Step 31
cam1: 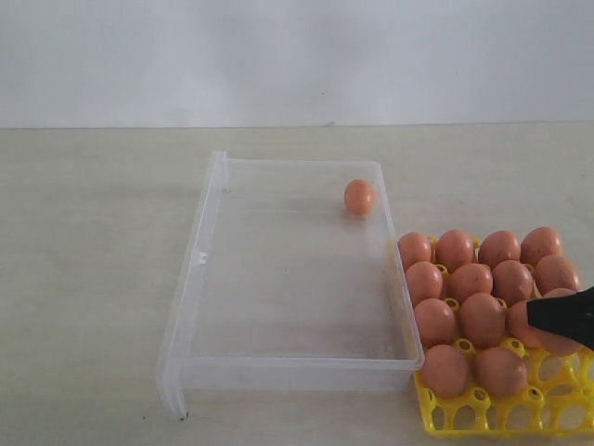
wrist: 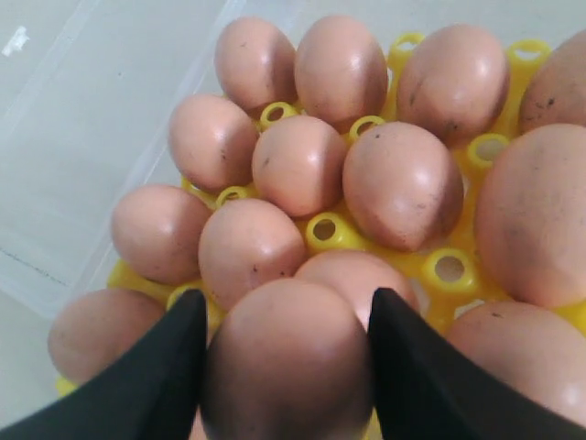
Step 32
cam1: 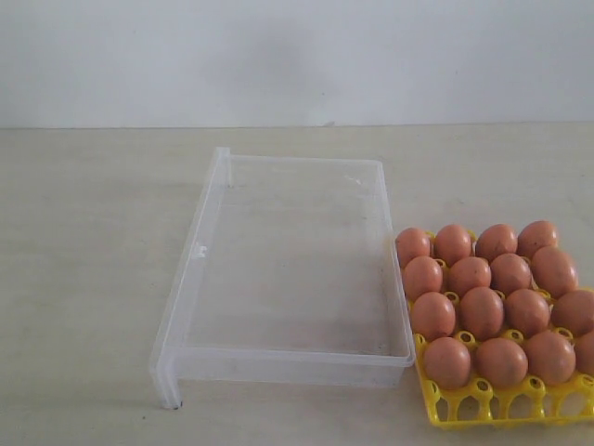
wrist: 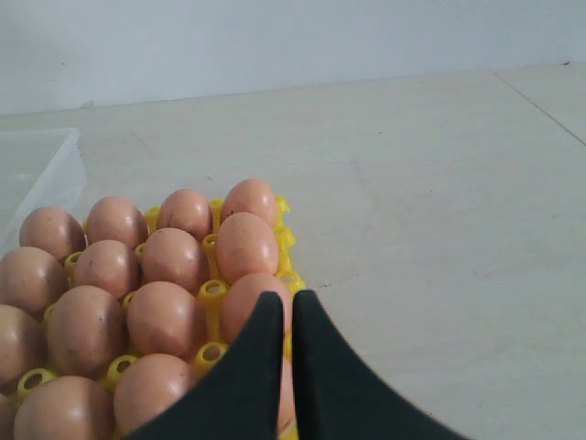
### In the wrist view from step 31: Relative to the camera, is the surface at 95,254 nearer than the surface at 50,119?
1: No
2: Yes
2

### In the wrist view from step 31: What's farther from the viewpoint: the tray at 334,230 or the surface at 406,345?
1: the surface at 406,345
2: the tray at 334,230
2

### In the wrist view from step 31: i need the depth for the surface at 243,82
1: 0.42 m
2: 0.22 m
2

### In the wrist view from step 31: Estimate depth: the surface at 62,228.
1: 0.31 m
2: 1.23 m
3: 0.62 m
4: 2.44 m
1

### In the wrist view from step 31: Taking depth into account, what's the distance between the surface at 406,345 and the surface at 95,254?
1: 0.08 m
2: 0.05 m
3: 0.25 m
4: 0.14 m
3

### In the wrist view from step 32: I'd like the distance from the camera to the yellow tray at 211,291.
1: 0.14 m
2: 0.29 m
2

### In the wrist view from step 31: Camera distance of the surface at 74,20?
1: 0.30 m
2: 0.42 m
2

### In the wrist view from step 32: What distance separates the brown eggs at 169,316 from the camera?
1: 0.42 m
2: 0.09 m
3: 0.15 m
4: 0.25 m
4

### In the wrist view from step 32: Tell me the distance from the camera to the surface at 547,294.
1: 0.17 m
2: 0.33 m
2

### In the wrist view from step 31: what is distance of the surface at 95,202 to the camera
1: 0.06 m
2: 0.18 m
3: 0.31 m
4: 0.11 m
3

